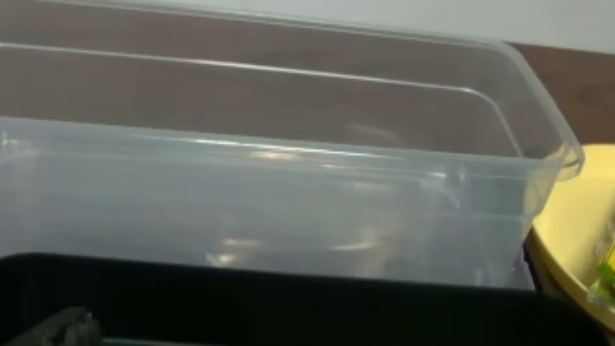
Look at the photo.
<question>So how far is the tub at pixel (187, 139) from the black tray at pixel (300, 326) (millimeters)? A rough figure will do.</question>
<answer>102 millimeters</answer>
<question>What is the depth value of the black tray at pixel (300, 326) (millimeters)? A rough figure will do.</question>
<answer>282 millimeters</answer>
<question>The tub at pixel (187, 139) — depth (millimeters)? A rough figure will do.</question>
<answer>239 millimeters</answer>
